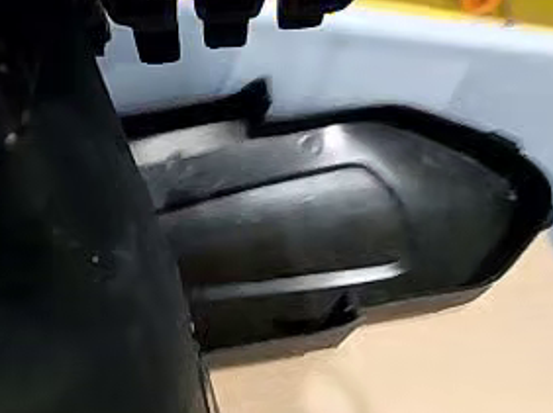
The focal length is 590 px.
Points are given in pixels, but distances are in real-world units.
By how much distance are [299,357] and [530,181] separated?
6.44 inches

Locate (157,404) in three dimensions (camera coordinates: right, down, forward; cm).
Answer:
(-1.6, 2.6, 7.6)

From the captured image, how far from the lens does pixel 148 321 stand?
7.0 cm

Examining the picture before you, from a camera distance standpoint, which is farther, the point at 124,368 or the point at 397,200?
the point at 397,200

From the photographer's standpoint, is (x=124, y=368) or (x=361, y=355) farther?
(x=361, y=355)

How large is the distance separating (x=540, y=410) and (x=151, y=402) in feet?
1.035

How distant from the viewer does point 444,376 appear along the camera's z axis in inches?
13.21

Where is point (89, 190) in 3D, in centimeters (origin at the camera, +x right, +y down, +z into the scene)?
(-1.9, -0.2, 6.0)

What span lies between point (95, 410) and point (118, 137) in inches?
1.36

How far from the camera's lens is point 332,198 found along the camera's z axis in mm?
340

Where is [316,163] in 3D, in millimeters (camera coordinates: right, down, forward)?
(22, -25, 348)

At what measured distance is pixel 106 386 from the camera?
7.0 cm

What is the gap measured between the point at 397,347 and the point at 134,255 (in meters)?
0.290

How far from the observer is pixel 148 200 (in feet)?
0.238

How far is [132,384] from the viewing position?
72 mm

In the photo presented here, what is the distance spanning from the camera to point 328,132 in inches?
14.07

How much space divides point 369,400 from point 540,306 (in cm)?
13.0

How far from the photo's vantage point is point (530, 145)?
0.397m

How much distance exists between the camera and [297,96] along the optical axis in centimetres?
35.8

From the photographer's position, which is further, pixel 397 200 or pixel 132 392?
pixel 397 200
